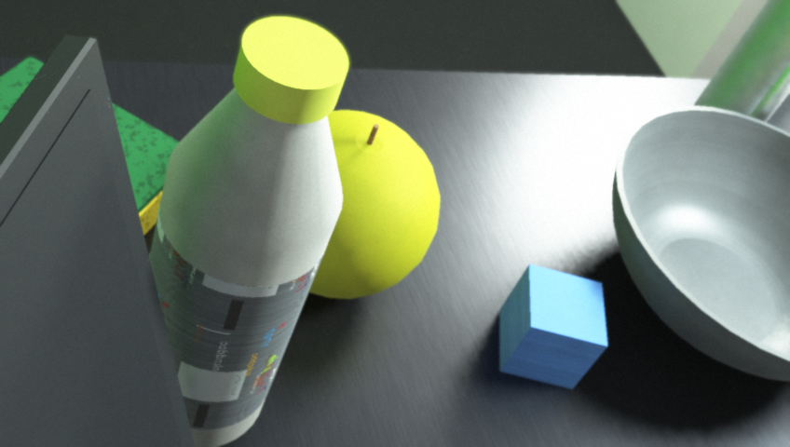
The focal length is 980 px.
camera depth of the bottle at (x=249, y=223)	0.286 m
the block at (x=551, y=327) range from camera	0.425 m
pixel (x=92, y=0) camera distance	1.889 m
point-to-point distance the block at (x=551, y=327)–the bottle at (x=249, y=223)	0.183 m
